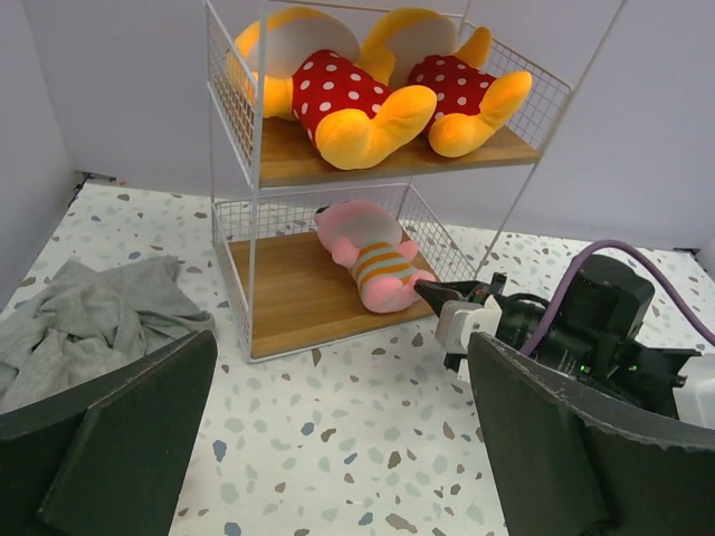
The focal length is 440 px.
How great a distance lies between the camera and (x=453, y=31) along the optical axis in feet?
1.359

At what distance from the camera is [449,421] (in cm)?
49.4

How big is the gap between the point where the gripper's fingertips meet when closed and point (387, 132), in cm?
22.1

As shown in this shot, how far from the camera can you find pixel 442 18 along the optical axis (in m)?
0.412

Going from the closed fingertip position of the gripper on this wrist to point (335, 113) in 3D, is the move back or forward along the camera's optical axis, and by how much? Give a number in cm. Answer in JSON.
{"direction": "forward", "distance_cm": 15.9}

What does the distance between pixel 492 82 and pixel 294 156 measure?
0.618 feet

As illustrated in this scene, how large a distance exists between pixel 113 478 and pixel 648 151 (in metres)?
0.856

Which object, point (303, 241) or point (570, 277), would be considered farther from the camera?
point (303, 241)

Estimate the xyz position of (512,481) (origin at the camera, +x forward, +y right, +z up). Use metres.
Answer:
(0.107, 0.037, -0.052)

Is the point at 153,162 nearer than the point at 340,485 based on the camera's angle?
No

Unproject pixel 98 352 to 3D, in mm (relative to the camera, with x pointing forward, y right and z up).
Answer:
(400, -246, -75)

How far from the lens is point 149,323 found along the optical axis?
48.5cm

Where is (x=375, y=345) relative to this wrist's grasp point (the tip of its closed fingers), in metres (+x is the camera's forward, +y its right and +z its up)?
(0.399, 0.022, -0.069)

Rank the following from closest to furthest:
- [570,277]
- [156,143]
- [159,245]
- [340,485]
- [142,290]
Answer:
[570,277] → [340,485] → [142,290] → [159,245] → [156,143]

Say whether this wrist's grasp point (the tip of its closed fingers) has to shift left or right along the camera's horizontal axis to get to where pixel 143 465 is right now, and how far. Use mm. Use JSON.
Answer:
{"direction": "left", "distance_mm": 43}

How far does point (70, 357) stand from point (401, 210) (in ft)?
1.646

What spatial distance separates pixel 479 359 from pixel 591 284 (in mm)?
265

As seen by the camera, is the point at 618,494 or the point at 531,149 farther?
the point at 531,149

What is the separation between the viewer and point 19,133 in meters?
0.521

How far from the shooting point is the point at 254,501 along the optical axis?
1.298 feet

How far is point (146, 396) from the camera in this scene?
100 mm

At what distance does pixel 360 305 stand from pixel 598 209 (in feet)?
1.705

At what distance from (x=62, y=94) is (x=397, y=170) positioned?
0.502 meters

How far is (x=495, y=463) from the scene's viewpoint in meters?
0.119

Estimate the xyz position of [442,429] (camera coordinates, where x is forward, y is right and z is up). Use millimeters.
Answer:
(485, 88, -176)

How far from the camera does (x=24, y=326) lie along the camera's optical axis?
368 millimetres

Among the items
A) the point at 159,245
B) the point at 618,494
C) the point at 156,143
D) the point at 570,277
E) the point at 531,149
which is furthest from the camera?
the point at 156,143
